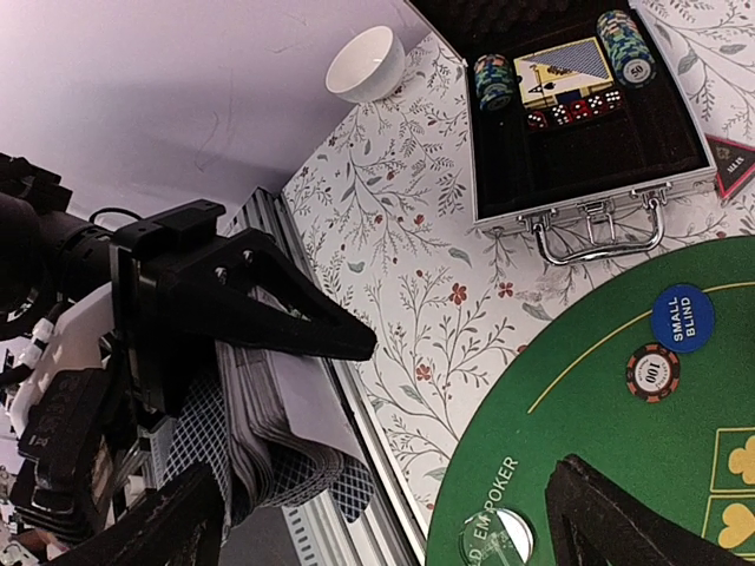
The camera is separated from the blue disc at <682, 318> by 224 mm.
For alignment with the blue disc at <682, 318>, the direction of travel is right.
